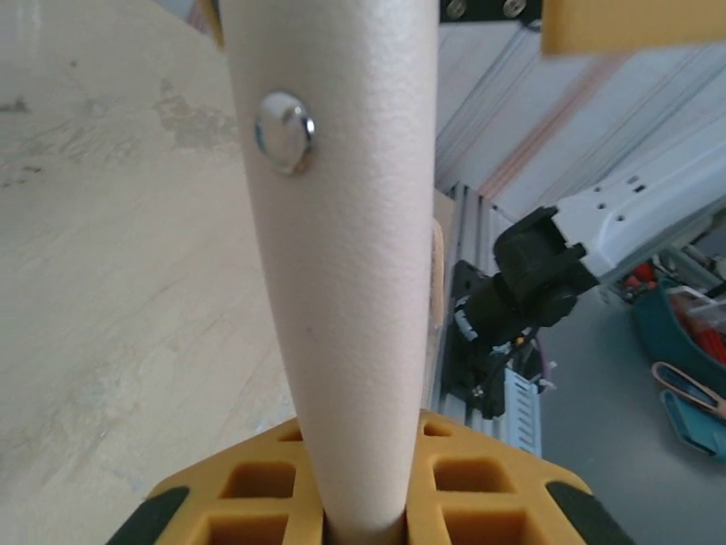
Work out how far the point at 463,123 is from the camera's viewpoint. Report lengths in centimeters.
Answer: approx. 67 cm
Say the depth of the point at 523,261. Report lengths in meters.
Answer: approx. 0.39 m
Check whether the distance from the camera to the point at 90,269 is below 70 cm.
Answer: yep
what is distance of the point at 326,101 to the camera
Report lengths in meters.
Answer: approx. 0.04 m
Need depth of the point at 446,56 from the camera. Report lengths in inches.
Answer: approx. 24 in
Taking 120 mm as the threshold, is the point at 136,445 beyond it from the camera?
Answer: yep
